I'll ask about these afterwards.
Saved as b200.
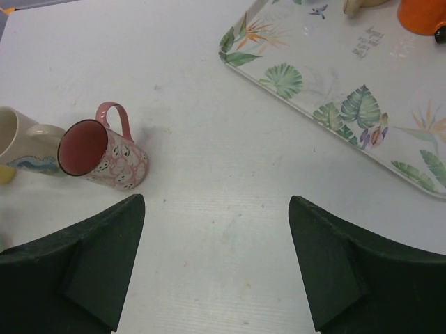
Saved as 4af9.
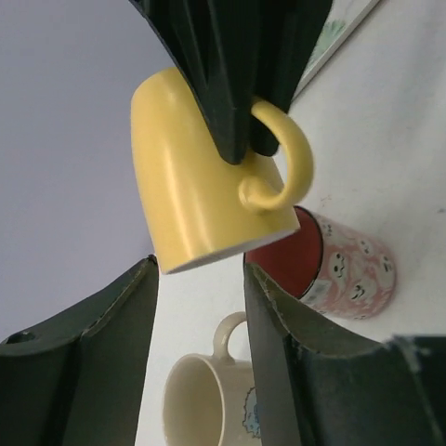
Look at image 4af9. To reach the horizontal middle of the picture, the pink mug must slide left.
